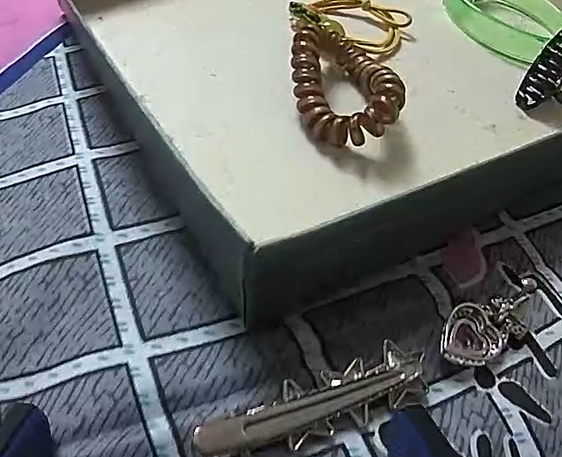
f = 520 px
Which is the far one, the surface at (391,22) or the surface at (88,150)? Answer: That's the surface at (391,22).
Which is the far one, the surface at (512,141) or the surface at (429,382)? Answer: That's the surface at (512,141).
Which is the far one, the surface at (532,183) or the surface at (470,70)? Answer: That's the surface at (470,70).
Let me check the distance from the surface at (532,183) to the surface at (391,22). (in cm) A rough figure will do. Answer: Best guess: 11 centimeters.
